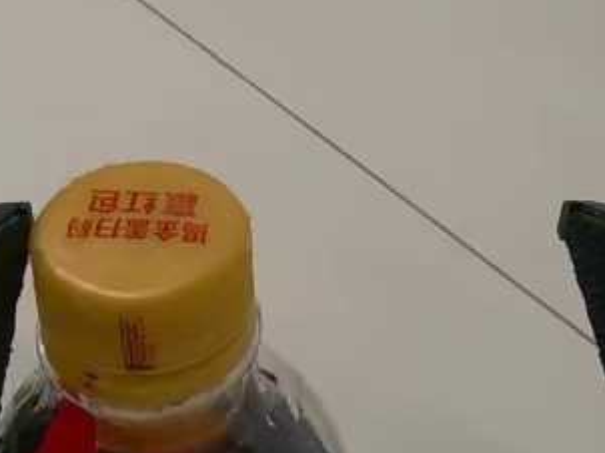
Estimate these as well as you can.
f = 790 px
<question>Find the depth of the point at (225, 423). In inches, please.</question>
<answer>4.4</answer>
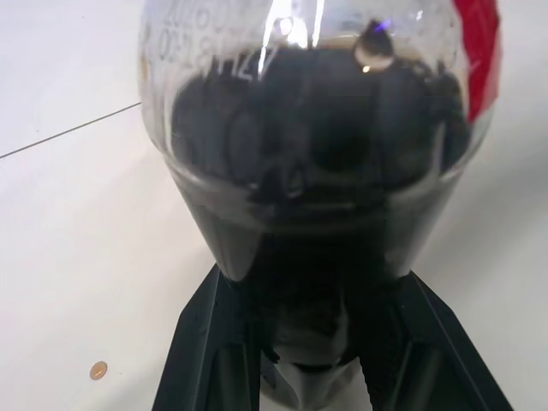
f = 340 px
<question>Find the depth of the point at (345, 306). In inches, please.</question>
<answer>2.6</answer>
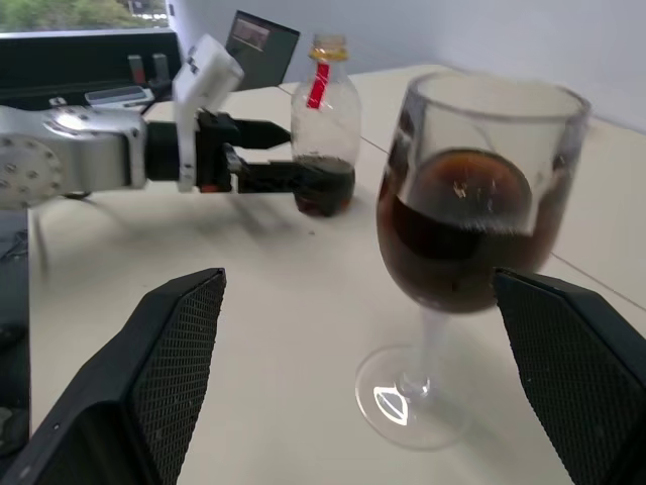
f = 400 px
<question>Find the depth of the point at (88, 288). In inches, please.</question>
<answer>11.8</answer>
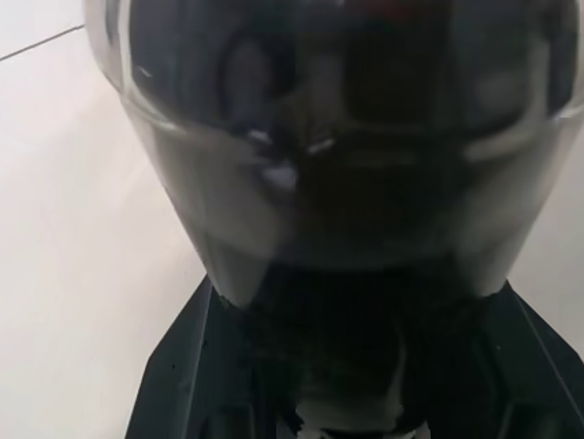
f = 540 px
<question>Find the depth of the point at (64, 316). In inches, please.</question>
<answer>6.1</answer>
